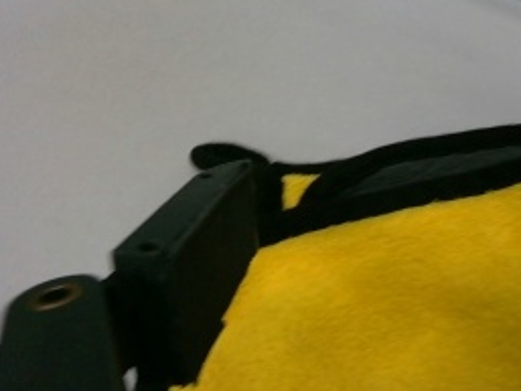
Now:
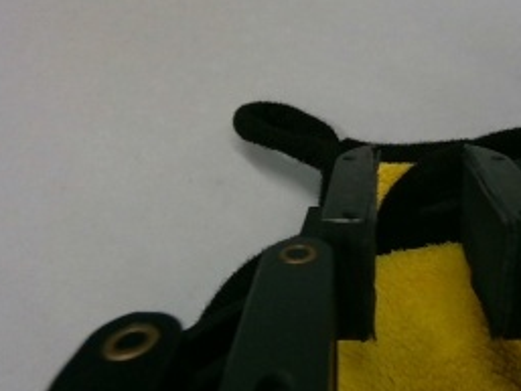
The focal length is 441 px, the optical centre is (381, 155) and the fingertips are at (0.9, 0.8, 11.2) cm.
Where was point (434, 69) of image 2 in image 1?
[351, 105]
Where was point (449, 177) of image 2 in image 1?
[348, 178]
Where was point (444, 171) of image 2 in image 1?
[344, 175]
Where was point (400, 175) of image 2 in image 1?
[310, 182]
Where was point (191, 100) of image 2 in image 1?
[159, 145]
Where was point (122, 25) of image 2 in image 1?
[104, 94]
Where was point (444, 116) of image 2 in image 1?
[358, 139]
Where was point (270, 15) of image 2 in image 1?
[223, 76]
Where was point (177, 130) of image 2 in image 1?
[147, 169]
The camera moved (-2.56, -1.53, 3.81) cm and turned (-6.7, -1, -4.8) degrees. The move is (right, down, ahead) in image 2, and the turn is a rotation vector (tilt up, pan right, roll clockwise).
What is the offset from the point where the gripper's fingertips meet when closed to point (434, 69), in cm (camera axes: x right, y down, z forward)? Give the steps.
In image 1: (351, 105)
Lens distortion: small
Without the rotation = (351, 105) rotated by (6.7, 1, 4.8) degrees = (365, 50)
Parallax in x = 365 − 434 = -69 px
Pixels from centre = 365 − 381 = -16 px
Depth = (focal length × move right − pixels from centre × move ahead) / parallax = (441 × (-2.56) − (-16) × 3.81) / (-69) = (-1128.96 − (-60.96)) / (-69) = -1068 / (-69) = 15.5 cm
Right of the camera = (x − centre x) × depth / focal length = (434 − 381) × 15.5 / 441 = 1.9 cm
Down from the camera = (y − centre y) × depth / focal length = (69 − 155) × 15.5 / 441 = -3.0 cm
Offset = (right, down, depth) − fingertips = (1.9, -3.0, 15.5) − (0.9, 0.8, 11.2) = (1.0, -3.8, 4.3) cm
Between the fingers? no
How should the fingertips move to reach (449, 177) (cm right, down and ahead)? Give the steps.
In image 1: (348, 178)
Lens distortion: small
Without the rotation = (348, 178) rotated by (6.7, 1, 4.8) degrees = (356, 124)
Parallax in x = 356 − 449 = -93 px
Pixels from centre = 356 − 381 = -25 px
Depth = (focal length × move right − pixels from centre × move ahead) / parallax = (441 × (-2.56) − (-25) × 3.81) / (-93) = (-1128.96 − (-95.25)) / (-93) = -1033.71 / (-93) = 11.1 cm
Right of the camera = (x − centre x) × depth / focal length = (449 − 381) × 11.1 / 441 = 1.7 cm
Down from the camera = (y − centre y) × depth / focal length = (177 − 155) × 11.1 / 441 = 0.6 cm
Offset = (right, down, depth) − fingertips = (1.7, 0.6, 11.1) − (0.9, 0.8, 11.2) = (0.8, -0.2, -0.1) cm
Between the fingers? yes
